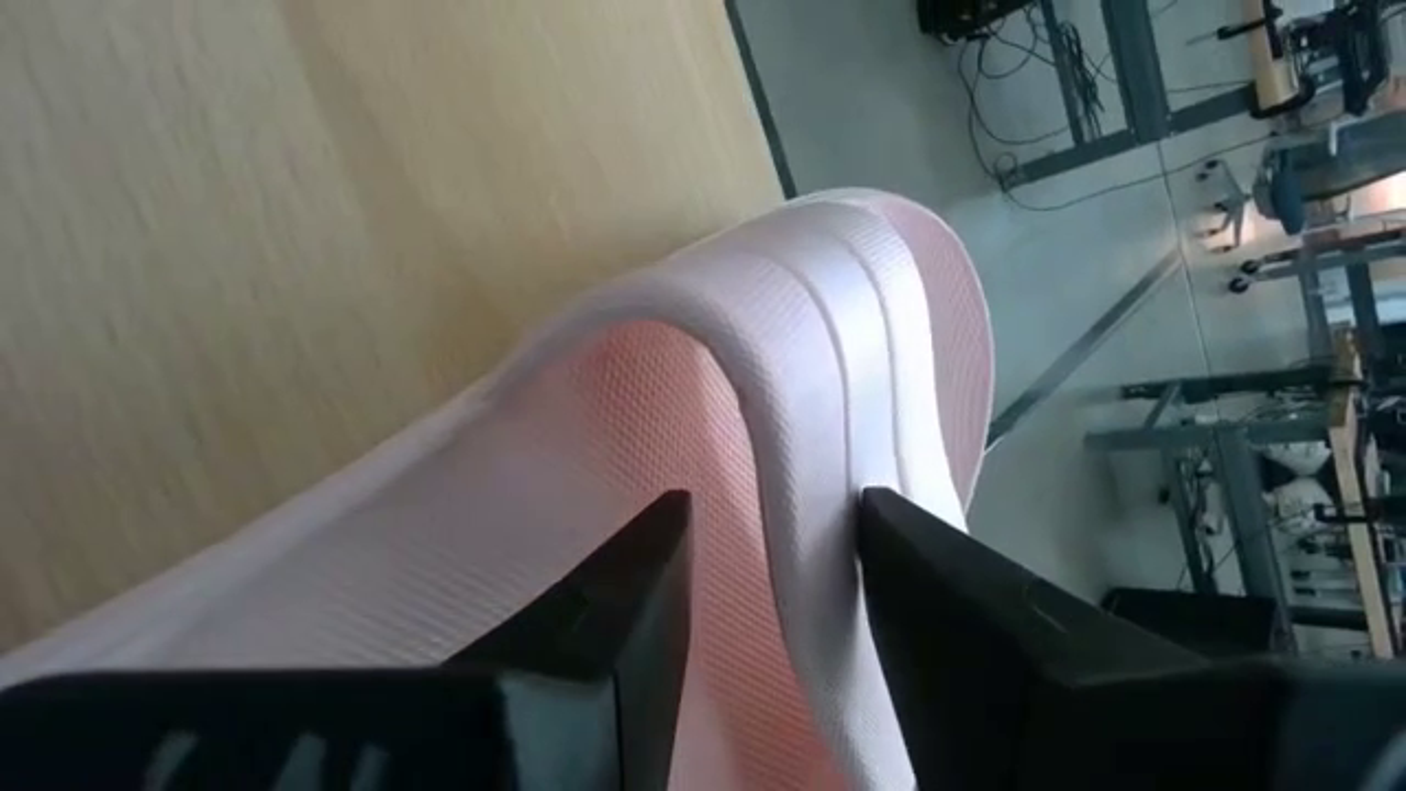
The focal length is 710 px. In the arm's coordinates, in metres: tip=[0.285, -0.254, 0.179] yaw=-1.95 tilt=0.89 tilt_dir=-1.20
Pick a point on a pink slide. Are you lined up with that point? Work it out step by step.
Pink slide: pixel (759, 376)
Spot straight below the gripper: (788, 519)
Offset right in the picture ≈ -0.018 m
Offset up in the picture ≈ 0.018 m
Picture right, in the arm's axes = (cos(yaw), sin(yaw)) = (cos(-1.95), sin(-1.95)) = (-0.370, -0.929)
Picture up, in the arm's axes = (-sin(yaw), cos(yaw)) = (0.929, -0.370)
Move = offset right × picture right + offset up × picture up = -0.018 × (-0.370, -0.929) + 0.018 × (0.929, -0.370) = (0.023, 0.010) m
Goal = tip + move = (0.285, -0.254) + (0.023, 0.010) = (0.308, -0.244) m
Length of the move = √(0.023² + 0.010²) = 0.025 m
Lined up (within 0.02 m)? 0.025 ≥ 0.02, so no
